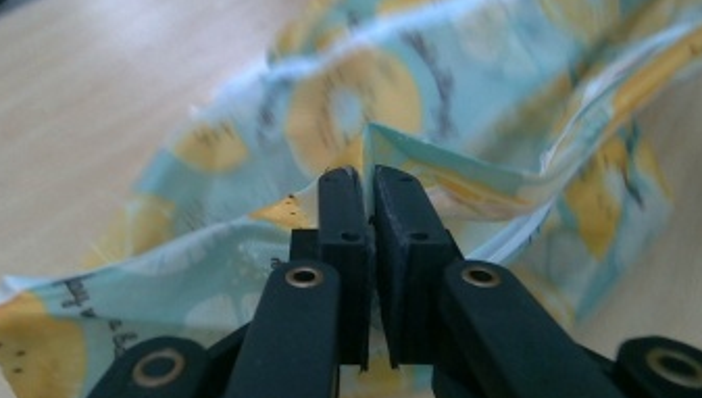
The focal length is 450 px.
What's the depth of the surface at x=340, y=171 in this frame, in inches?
4.3 inches

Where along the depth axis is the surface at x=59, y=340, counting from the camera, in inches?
4.3 inches

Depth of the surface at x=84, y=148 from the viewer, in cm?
29.2 centimetres

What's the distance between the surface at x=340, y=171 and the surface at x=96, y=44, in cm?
36.5 centimetres

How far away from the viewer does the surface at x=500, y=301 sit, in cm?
6.7 centimetres

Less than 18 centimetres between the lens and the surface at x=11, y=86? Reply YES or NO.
NO

